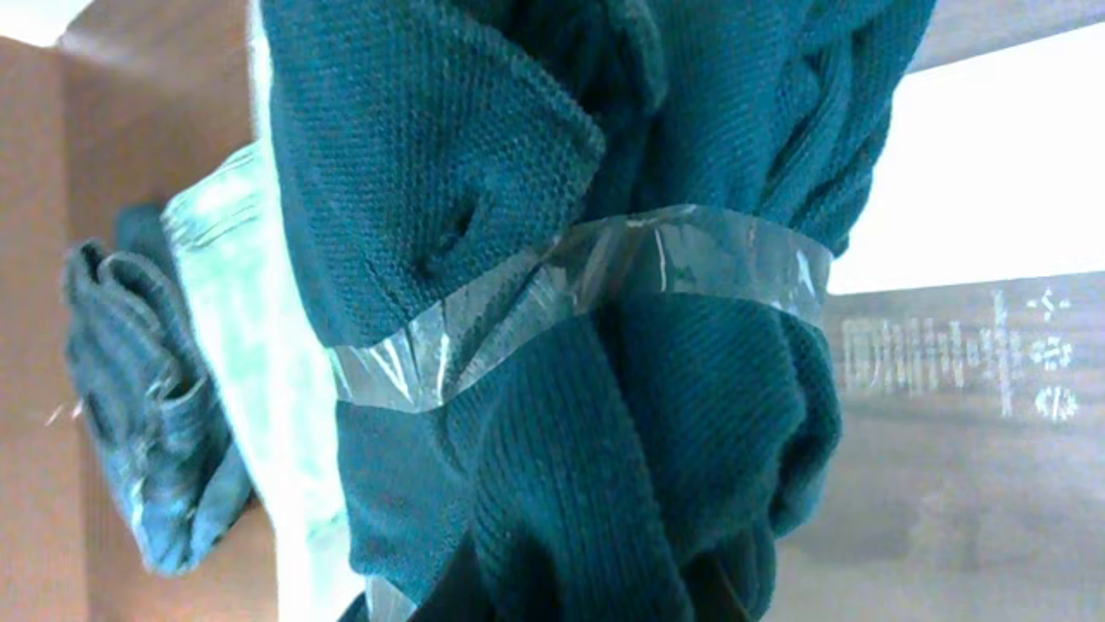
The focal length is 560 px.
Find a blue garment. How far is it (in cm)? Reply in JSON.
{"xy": [170, 460], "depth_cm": 38.1}
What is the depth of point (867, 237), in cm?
19.8
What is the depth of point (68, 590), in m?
0.614
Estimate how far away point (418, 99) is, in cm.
8.0
